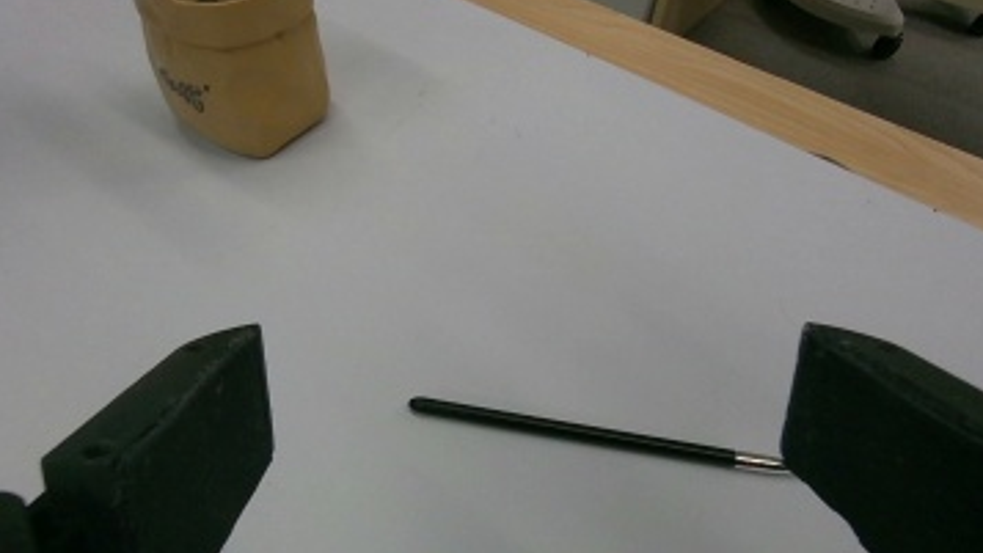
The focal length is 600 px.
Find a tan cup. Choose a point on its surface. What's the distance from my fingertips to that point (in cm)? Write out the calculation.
Where the fingertips would meet: pixel (519, 348), depth: about 11.2 cm
Tan cup: pixel (235, 53), depth: about 25.1 cm
Forward = object depth - fingertip depth = 25.1 - 11.2 = 13.9 cm
Right of the fingertips: about -10.9 cm
Down from the fingertips: about -11.6 cm
Total distance = sqrt(forward^2 + right^2 + down^2) = sqrt(13.9^2 + (-10.9)^2 + (-11.6)^2) = 21.1 cm
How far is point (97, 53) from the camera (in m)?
0.345
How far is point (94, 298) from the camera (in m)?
0.240
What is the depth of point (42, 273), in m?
0.246
